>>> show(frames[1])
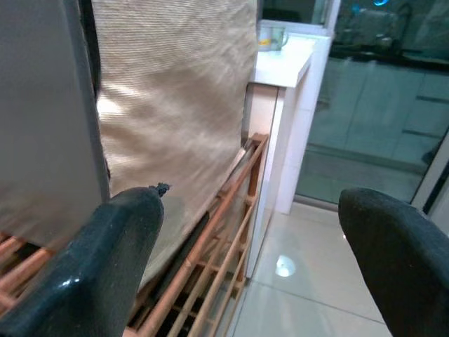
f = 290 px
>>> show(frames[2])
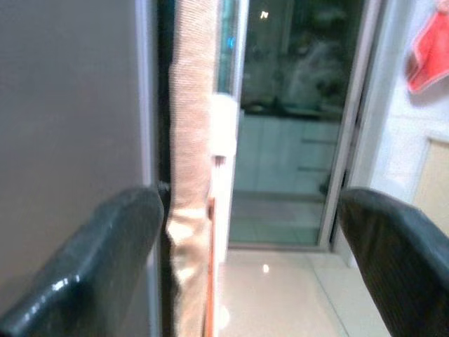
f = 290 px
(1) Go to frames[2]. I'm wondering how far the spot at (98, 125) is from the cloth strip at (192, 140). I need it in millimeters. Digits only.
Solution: 64
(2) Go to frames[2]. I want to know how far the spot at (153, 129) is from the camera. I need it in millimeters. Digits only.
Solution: 198
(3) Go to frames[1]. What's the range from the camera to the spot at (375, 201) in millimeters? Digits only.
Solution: 86
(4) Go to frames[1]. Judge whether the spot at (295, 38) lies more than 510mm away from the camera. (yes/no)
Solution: yes
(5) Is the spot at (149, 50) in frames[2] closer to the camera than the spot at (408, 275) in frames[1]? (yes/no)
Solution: no
